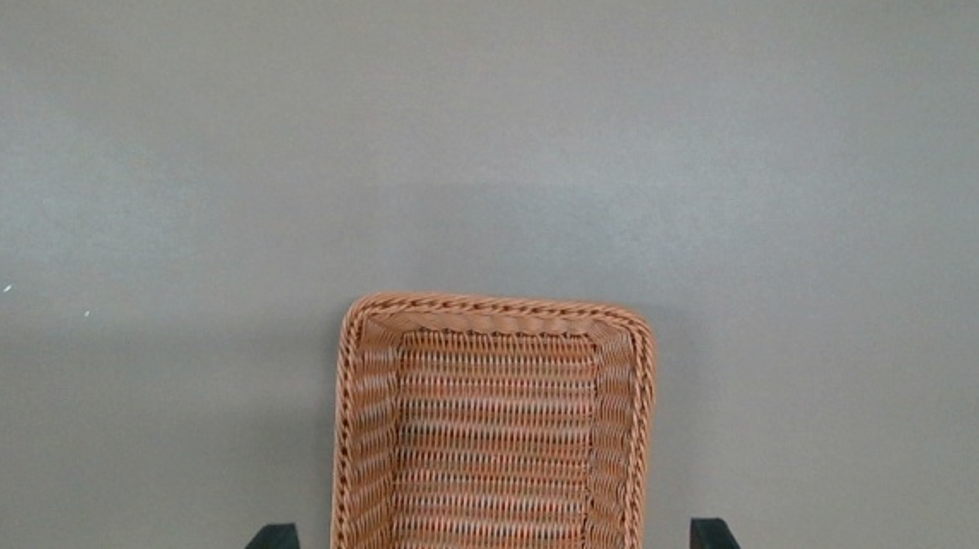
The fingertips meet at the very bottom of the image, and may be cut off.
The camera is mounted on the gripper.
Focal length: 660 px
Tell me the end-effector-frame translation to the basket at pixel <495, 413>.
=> 2.4 centimetres to the left / 9.1 centimetres down / 39.9 centimetres forward
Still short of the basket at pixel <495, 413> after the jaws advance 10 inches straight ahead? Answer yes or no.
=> yes
